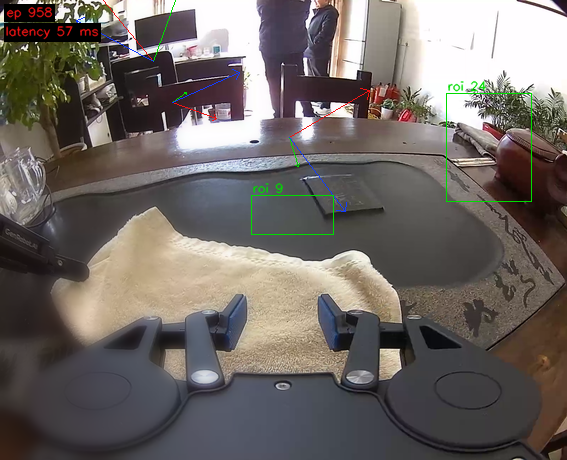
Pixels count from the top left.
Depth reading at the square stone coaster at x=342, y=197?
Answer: 0.356 m
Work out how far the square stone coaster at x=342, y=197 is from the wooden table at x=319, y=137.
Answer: 0.220 m
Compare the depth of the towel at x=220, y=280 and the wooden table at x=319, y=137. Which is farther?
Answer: the wooden table
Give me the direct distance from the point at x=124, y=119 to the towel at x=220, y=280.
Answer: 1.864 m
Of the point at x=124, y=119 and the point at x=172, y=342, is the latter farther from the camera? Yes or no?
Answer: no
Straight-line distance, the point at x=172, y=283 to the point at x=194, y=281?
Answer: 0.022 m
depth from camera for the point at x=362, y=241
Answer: 0.295 m
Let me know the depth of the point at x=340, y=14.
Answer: 2.627 m
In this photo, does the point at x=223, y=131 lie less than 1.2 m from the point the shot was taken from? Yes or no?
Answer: yes
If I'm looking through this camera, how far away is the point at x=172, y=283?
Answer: 0.230 m
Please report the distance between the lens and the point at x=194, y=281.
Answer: 0.233 m
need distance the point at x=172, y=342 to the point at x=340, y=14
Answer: 4.075 m
